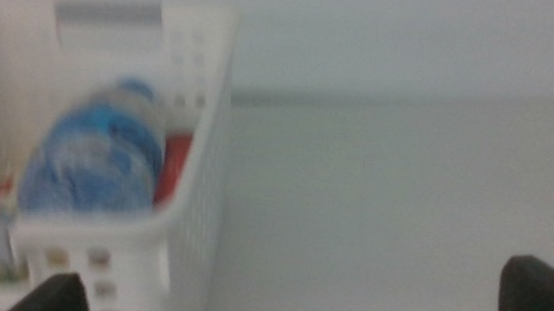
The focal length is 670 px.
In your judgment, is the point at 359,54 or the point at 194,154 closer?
the point at 194,154

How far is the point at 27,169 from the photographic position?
36.9 cm

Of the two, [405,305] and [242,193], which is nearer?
[405,305]

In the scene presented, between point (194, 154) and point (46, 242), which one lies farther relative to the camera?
point (194, 154)

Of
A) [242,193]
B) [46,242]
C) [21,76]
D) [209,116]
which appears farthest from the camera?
[242,193]

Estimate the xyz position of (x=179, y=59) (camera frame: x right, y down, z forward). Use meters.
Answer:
(-0.070, -0.069, 0.480)

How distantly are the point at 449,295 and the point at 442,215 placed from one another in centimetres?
9.2

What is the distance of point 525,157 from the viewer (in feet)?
1.890

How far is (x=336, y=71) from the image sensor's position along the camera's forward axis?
26.44 inches

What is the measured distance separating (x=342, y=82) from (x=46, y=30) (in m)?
0.307

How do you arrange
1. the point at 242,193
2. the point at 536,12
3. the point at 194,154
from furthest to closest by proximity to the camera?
the point at 536,12 > the point at 242,193 > the point at 194,154

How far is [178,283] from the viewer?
0.295 m

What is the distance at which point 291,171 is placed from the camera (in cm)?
56.2

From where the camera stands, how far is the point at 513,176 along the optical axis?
549 millimetres

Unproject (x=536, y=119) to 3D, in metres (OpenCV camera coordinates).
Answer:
(0.250, -0.035, 0.644)

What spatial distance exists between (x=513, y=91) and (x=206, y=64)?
1.157 feet

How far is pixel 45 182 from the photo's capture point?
352 millimetres

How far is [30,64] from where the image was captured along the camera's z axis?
48.6cm

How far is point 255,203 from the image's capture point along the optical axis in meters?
0.518

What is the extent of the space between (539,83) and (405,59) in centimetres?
14.0

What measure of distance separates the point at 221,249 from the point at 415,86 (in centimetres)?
30.9

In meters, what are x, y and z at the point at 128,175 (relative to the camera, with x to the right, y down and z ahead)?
(-0.080, 0.011, 0.360)

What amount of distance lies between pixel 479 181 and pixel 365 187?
0.304 feet
